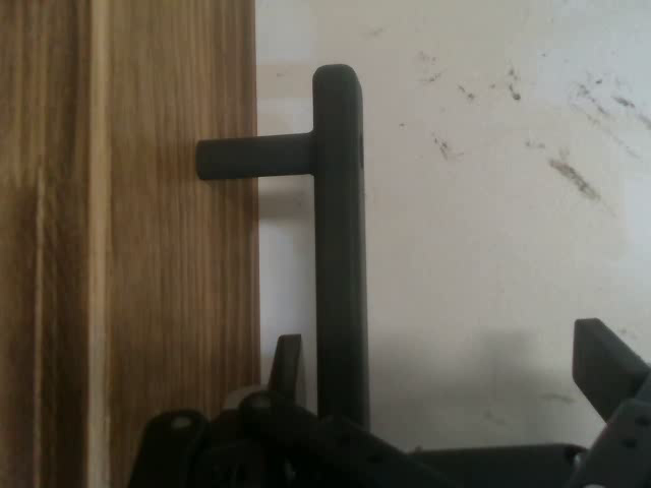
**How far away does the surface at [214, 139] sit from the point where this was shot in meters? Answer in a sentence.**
The surface at [214, 139] sits about 0.210m away.

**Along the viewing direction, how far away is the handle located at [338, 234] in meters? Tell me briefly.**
Maybe 0.191m.

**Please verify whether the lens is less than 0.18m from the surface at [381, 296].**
No.

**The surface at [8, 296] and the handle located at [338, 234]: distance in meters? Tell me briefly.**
Around 0.092m, point to point.

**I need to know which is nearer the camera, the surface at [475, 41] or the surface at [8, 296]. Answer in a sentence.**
The surface at [8, 296] is closer to the camera.

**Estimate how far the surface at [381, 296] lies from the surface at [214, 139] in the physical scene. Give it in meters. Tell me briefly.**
Approximately 0.097m.

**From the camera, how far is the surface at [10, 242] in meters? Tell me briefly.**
Maybe 0.142m.

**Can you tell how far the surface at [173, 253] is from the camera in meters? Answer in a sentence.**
Its depth is about 0.189m.

